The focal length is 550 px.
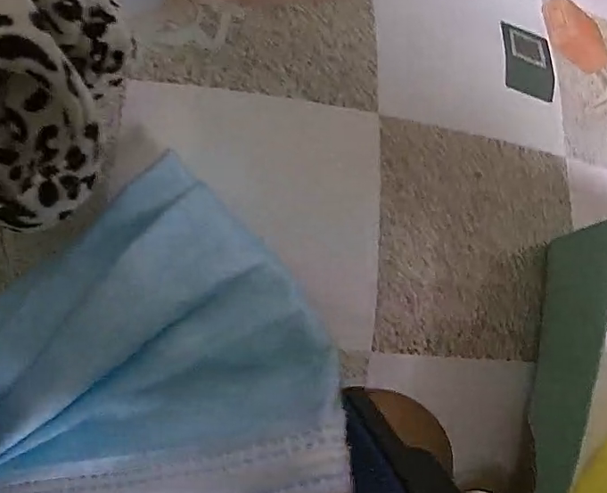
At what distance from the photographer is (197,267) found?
10.6 centimetres

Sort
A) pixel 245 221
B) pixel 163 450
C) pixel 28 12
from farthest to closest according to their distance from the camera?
pixel 245 221 > pixel 163 450 > pixel 28 12

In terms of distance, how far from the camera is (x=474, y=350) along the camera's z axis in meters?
0.138

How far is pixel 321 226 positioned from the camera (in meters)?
0.133

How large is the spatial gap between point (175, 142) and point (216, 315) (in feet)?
0.157

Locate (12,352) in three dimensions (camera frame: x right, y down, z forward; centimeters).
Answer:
(-5.9, 2.3, 10.0)

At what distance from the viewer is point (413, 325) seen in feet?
0.443

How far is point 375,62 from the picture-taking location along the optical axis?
146mm

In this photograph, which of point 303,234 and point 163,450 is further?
point 303,234

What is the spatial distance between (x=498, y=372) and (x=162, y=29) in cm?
12.7

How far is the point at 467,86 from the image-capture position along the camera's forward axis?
0.153 meters

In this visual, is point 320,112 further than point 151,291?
Yes

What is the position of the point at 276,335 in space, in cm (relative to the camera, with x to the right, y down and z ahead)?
(-0.5, 1.7, 10.6)

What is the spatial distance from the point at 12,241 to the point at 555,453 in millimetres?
140

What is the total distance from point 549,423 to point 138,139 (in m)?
0.124

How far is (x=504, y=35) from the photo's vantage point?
161 millimetres

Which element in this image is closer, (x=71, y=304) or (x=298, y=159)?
(x=71, y=304)

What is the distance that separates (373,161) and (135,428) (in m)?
0.087

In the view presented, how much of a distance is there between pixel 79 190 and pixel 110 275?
2.1 cm

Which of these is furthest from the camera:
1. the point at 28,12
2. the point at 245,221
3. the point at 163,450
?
the point at 245,221

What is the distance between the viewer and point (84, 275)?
0.107 m

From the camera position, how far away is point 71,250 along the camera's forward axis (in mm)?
111

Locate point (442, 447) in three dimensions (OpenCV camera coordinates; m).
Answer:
(0.038, 0.050, 0.132)
